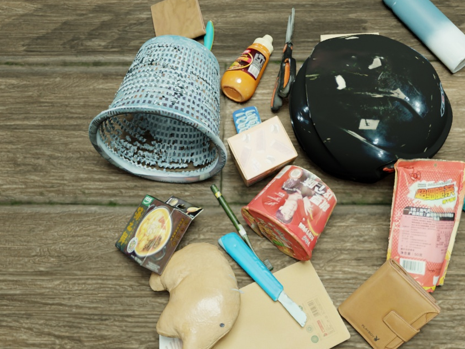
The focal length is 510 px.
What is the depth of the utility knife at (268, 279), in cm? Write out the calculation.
Edge pixels: (223, 235), (305, 323)
True size across the view ≈ 19.9 cm
Apparent size = √((305 - 223)² + (323 - 235)²) = 120 px
Depth = focal length × true size / apparent size = 510 × 19.9 / 120 = 84.6 cm
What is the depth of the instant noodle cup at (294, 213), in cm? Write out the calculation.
Edge pixels: (243, 207), (311, 257)
True size across the view ≈ 14.1 cm
Apparent size = √((311 - 243)² + (257 - 207)²) = 84 px
Depth = focal length × true size / apparent size = 510 × 14.1 / 84 = 85.6 cm
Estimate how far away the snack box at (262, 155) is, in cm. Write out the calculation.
Edge pixels: (234, 163), (288, 136)
True size across the view ≈ 10.4 cm
Apparent size = √((288 - 234)² + (163 - 136)²) = 60 px
Depth = focal length × true size / apparent size = 510 × 10.4 / 60 = 88.4 cm
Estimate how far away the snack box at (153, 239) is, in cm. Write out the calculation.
Edge pixels: (177, 197), (135, 262)
True size across the view ≈ 12.8 cm
Apparent size = √((177 - 135)² + (262 - 197)²) = 77 px
Depth = focal length × true size / apparent size = 510 × 12.8 / 77 = 84.8 cm
